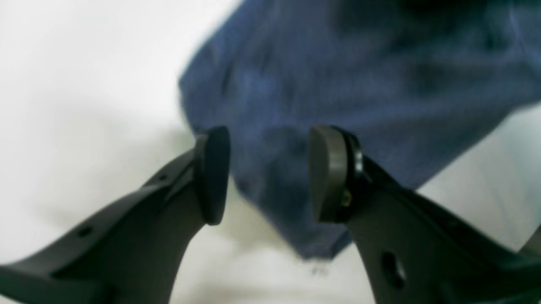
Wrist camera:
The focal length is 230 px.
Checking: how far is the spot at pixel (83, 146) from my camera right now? about 18.7 centimeters
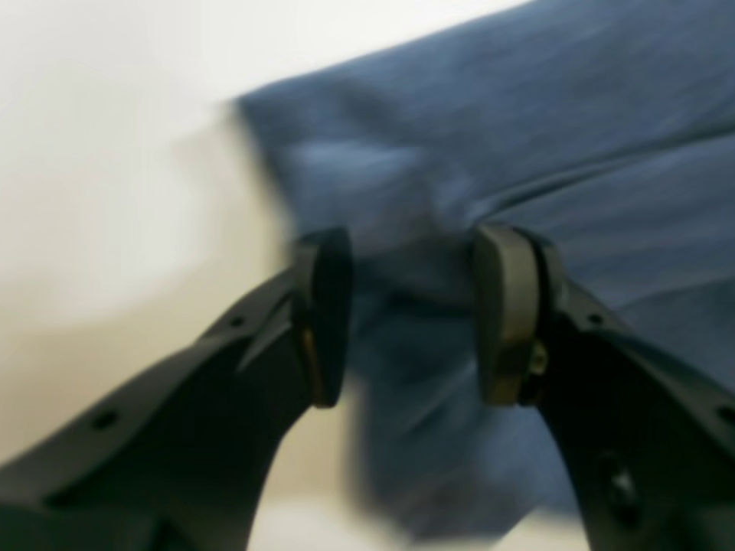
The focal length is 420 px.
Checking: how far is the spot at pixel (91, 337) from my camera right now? about 19.0 centimeters
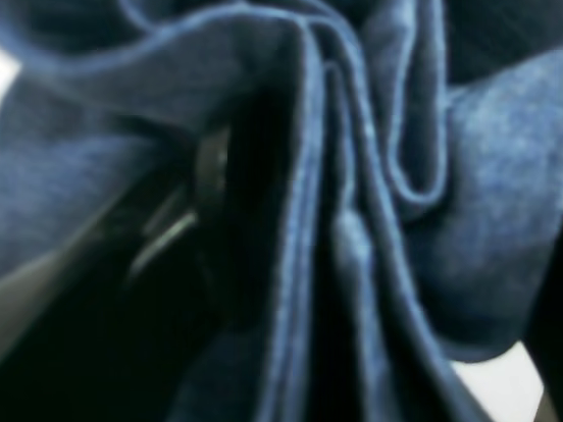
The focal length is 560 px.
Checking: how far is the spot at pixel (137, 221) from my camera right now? about 8.7 centimeters
